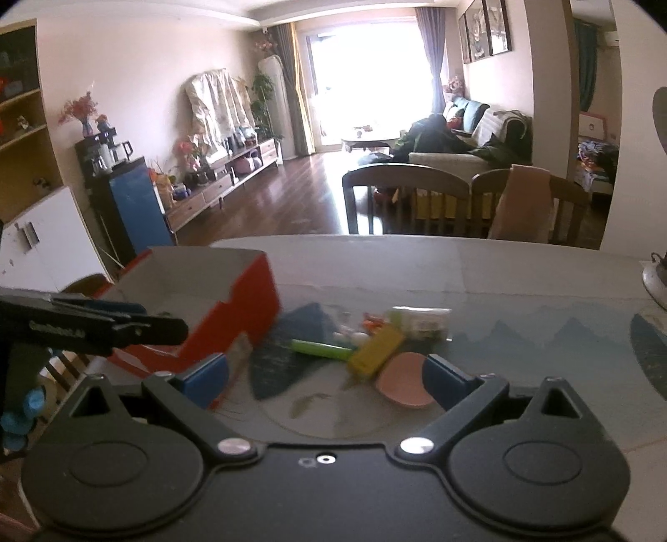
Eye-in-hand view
Operator: Answer this for the image: the box at (250, 300) closer to the camera than the spot at (379, 114)? Answer in JSON.
Robot: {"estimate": true}
Operator: How far does the spot at (164, 116) lie from the point of view of this shot? I need it in feet. Answer in JSON.
Robot: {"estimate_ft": 8.3}
Operator: The spot at (528, 175) or the spot at (109, 294), which one's closer? Answer in JSON.
Robot: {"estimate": "spot at (109, 294)"}
Operator: Estimate the camera's range to the spot at (535, 343). I need it in feet. Answer in JSON.
Robot: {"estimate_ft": 1.2}
Operator: Estimate how far from the lens the spot at (385, 125) is. I need it in feet. Answer in JSON.
Robot: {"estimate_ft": 12.8}
Operator: Is the separation between the spot at (234, 88) and the camera under 6 ft? Answer in JSON.
Robot: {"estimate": false}
